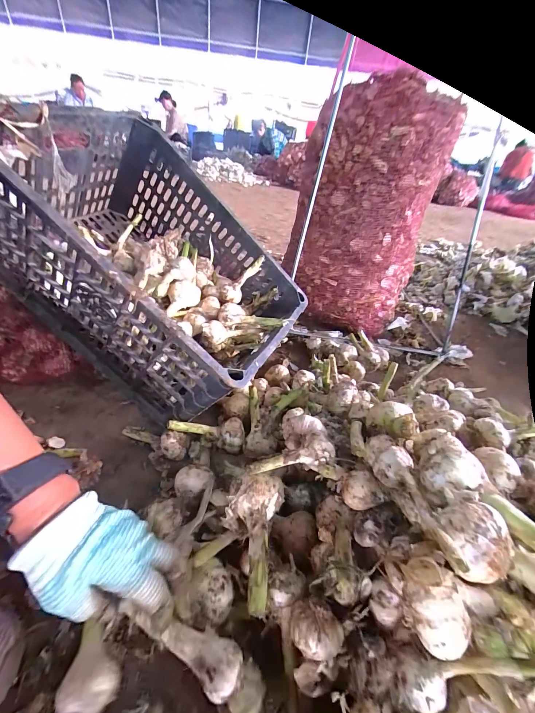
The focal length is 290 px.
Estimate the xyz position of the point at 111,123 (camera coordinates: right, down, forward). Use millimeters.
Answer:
(-250, -373, 459)

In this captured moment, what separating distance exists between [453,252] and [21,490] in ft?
6.512

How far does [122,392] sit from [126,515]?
1.214ft

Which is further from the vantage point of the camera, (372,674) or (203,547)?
(203,547)

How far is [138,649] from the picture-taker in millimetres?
292

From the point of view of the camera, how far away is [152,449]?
18.89 inches

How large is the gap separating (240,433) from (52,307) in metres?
0.369

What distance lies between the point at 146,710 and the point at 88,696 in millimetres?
58

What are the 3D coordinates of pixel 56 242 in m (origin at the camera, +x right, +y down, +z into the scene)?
(-0.259, -0.140, 0.353)

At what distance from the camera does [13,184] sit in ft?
1.017

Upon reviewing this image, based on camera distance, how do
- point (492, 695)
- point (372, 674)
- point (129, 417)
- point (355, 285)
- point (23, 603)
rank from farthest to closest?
point (355, 285) → point (129, 417) → point (23, 603) → point (372, 674) → point (492, 695)

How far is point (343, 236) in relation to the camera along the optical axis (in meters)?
0.731

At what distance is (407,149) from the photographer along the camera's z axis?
2.019ft

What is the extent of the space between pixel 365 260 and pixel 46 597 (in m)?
0.798

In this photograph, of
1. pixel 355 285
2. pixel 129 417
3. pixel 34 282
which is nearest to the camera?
pixel 34 282

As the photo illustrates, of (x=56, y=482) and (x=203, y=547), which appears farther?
(x=203, y=547)

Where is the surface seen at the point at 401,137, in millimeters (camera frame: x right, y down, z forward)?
(281, -460, 603)

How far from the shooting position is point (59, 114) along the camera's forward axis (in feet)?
1.268

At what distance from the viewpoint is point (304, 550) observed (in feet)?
1.093

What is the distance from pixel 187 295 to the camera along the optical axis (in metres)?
0.487

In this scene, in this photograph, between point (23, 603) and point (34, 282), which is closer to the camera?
point (23, 603)

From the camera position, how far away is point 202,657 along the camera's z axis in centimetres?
24.6

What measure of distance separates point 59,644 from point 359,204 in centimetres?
87.9
